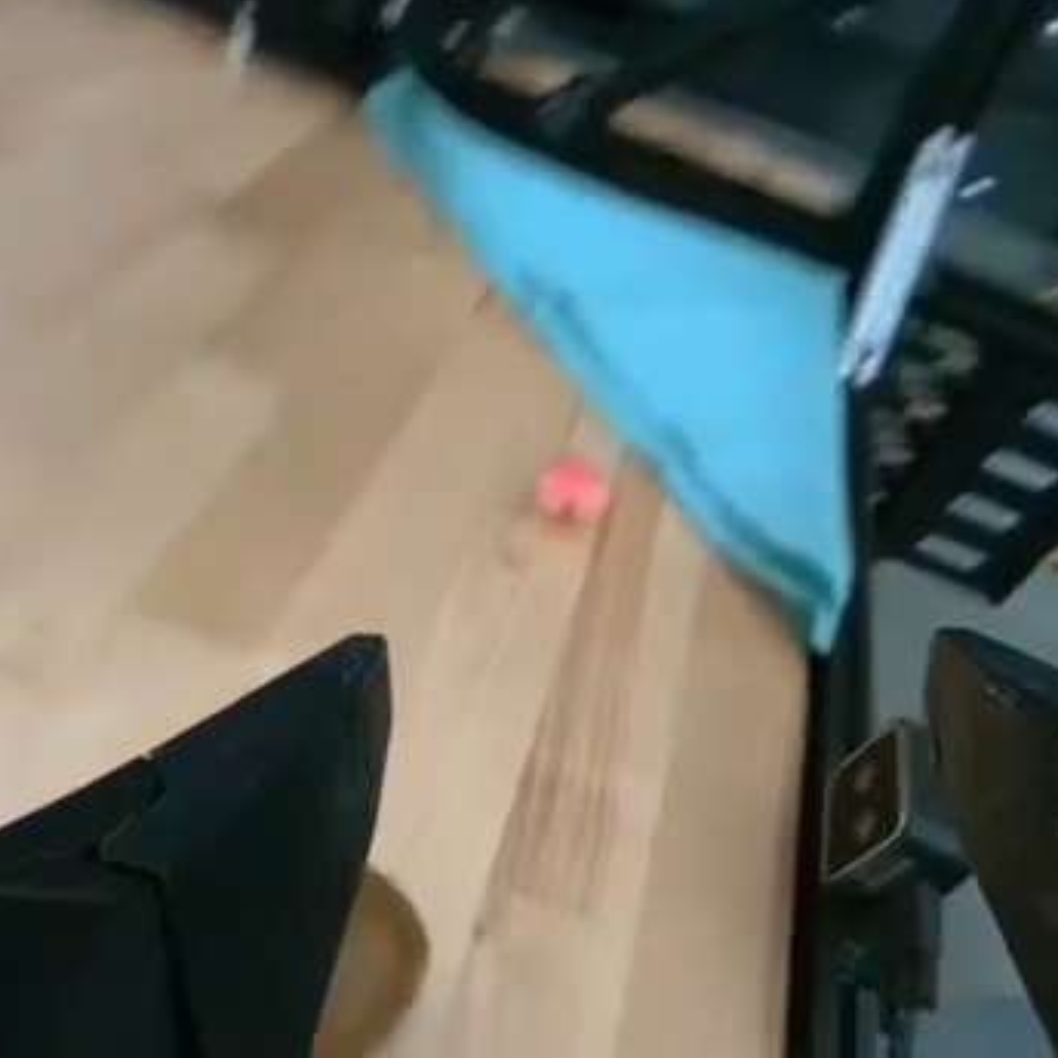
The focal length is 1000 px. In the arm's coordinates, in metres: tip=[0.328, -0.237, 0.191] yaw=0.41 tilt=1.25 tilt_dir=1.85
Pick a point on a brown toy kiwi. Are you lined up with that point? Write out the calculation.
Brown toy kiwi: pixel (382, 961)
Where the gripper would land if lowered vertically: below the picture
Error right in the picture ~ 0.008 m
Error up in the picture ~ 0.043 m
Picture right, in the arm's axes = (cos(yaw), sin(yaw)) = (cos(0.41), sin(0.41)) = (0.917, 0.399)
Picture up, in the arm's axes = (-sin(yaw), cos(yaw)) = (-0.399, 0.917)
Move = error right * picture right + error up * picture up = 0.008 * (0.917, 0.399) + 0.043 * (-0.399, 0.917) = (-0.010, 0.043) m
Goal = tip + move = (0.328, -0.237) + (-0.010, 0.043) = (0.318, -0.194) m
Length of the move = sqrt((-0.010)**2 + 0.043**2) = 0.044 m
Lined up (within 0.02 m)? 0.044 >= 0.02, so no
